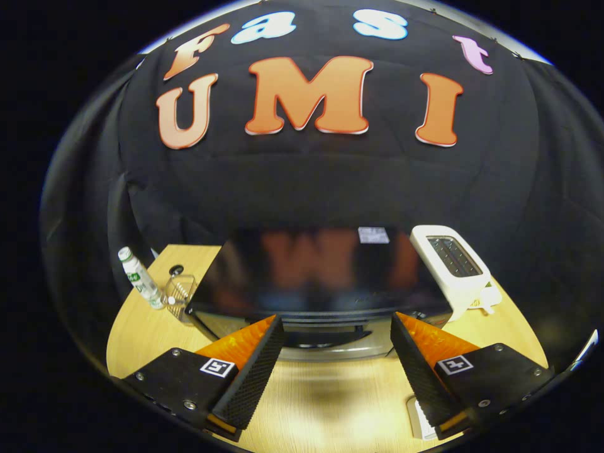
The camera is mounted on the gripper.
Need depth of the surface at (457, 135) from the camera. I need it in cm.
around 43.8 cm
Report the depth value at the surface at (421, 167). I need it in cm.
around 51.5 cm
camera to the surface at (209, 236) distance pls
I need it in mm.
around 775 mm
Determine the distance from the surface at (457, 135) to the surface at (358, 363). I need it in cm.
around 73.0 cm
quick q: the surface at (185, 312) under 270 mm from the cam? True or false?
true
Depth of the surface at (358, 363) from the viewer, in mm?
around 267 mm
